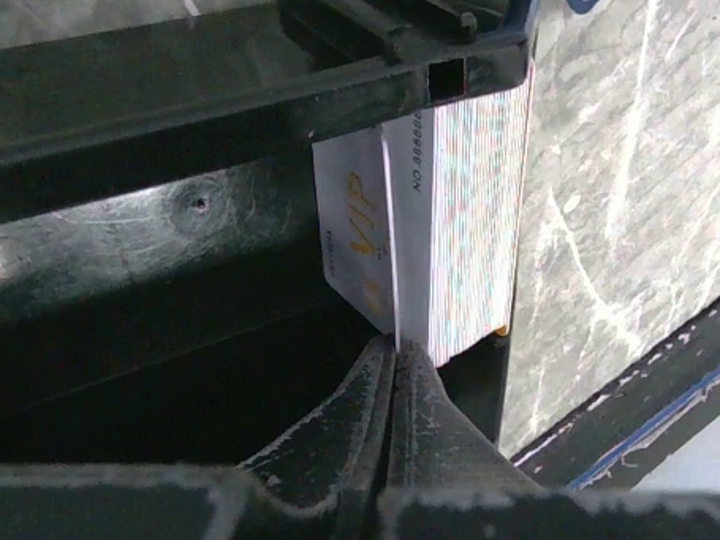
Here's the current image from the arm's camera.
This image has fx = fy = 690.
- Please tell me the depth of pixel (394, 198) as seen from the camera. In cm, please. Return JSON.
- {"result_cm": 16.4}
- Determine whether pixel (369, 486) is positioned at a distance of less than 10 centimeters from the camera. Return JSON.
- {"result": true}
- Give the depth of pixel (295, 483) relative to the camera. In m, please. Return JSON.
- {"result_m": 0.075}
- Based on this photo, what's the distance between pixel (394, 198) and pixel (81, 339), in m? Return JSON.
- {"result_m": 0.102}
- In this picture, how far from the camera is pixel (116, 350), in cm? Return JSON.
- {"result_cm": 20.8}
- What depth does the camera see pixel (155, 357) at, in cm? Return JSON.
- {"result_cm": 21.5}
